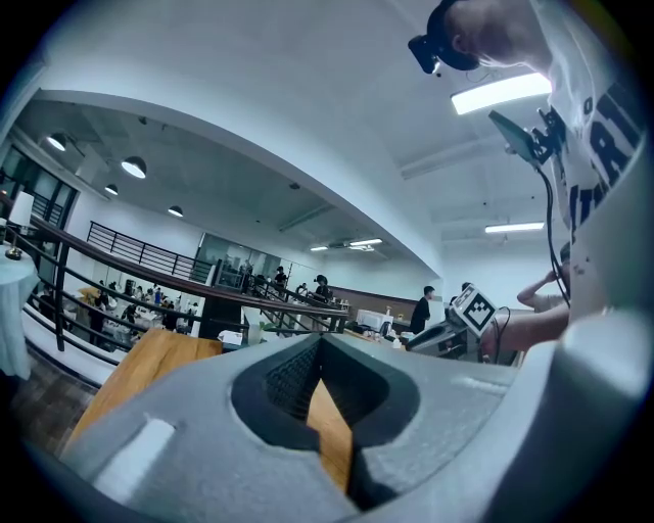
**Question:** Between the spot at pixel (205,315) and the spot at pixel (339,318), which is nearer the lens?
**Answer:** spot at pixel (205,315)

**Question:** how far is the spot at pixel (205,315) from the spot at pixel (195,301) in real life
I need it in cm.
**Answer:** 464

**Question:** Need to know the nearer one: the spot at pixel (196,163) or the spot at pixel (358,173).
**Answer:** spot at pixel (358,173)

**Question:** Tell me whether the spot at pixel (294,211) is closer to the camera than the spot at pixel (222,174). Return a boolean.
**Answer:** False

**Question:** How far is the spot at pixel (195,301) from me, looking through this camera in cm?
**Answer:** 404

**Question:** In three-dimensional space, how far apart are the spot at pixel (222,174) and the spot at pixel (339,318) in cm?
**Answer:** 468

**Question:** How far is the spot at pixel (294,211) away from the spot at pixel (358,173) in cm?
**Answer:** 357

